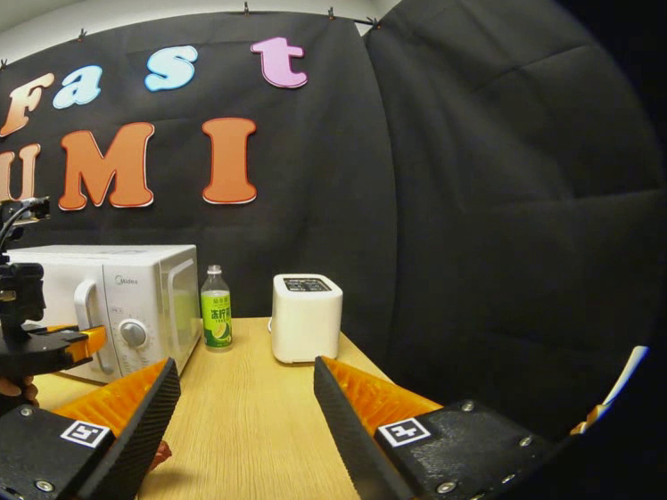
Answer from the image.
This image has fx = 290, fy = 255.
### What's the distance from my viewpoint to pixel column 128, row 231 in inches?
26.2 inches

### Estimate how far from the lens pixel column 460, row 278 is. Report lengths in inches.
28.5 inches

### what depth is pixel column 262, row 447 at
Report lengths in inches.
10.2 inches

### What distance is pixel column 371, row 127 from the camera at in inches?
33.6 inches

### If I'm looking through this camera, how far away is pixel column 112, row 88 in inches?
22.8 inches

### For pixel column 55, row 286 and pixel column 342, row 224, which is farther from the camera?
pixel column 342, row 224

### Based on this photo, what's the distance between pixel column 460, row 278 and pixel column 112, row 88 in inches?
50.4 inches

